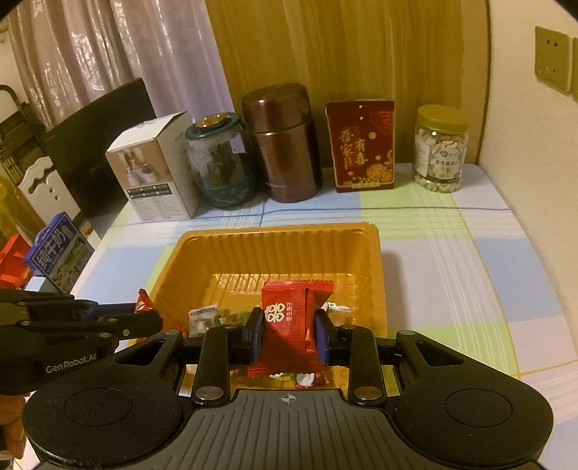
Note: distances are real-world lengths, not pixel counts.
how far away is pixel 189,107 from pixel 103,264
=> 1.099 m
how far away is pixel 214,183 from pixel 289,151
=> 0.140 m
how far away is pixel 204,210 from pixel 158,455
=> 0.514 m
